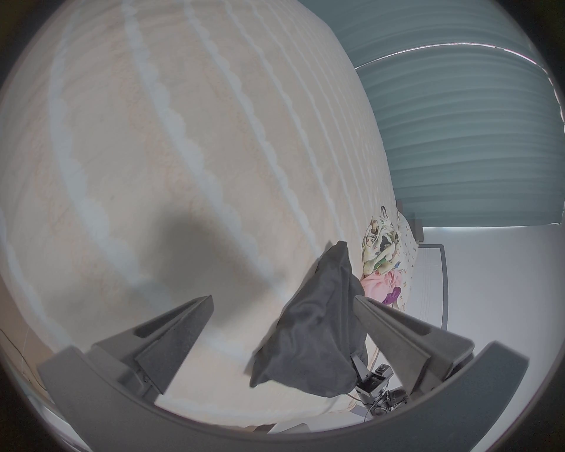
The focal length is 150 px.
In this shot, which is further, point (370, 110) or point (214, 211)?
point (370, 110)

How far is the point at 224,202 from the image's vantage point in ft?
0.376

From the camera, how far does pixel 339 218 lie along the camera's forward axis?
26.0cm

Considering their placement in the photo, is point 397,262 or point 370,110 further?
point 370,110

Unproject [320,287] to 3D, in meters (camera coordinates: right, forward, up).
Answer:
(0.048, 0.178, -0.076)

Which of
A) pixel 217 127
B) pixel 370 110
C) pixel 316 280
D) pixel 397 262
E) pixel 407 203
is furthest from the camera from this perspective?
pixel 407 203

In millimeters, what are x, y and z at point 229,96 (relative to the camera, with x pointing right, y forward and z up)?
(-49, 113, 121)

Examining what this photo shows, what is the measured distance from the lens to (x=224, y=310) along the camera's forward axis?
0.110 meters

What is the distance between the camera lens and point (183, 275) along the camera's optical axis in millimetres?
91

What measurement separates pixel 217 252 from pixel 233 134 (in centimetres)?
10.1

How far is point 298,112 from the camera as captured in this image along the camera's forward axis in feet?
0.611

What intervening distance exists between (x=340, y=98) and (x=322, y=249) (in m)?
0.399

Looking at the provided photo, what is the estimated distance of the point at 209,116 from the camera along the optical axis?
4.01 inches

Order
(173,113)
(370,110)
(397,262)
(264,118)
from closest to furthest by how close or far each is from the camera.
1. (173,113)
2. (264,118)
3. (397,262)
4. (370,110)

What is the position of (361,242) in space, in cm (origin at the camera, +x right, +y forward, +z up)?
(20.0, 35.4, -4.2)

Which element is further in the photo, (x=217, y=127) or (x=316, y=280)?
(x=316, y=280)

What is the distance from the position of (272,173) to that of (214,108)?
8.1cm

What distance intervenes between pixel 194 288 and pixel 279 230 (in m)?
0.094

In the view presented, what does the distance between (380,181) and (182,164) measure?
2.367 ft

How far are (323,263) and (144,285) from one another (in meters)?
0.191

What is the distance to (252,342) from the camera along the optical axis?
5.00 inches

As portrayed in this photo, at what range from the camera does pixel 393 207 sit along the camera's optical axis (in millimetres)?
942

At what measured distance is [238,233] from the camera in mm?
123
